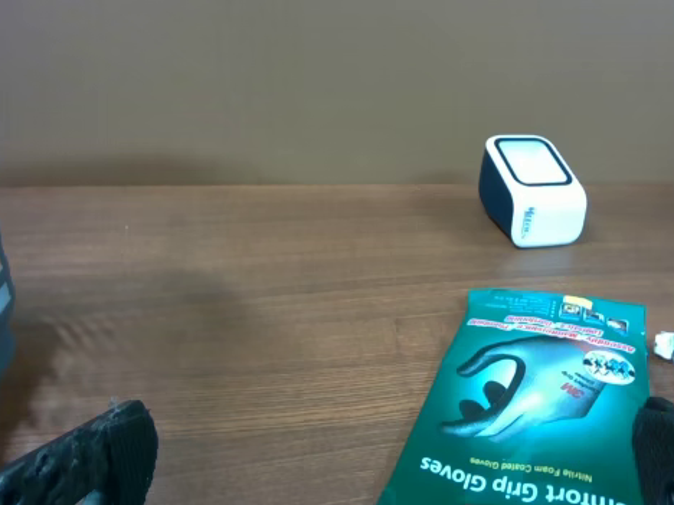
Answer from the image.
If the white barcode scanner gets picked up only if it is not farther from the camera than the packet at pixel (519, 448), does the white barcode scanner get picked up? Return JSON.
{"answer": "no"}
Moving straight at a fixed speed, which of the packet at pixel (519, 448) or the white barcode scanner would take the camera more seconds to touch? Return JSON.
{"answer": "the white barcode scanner"}
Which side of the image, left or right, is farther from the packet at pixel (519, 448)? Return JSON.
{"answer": "left"}
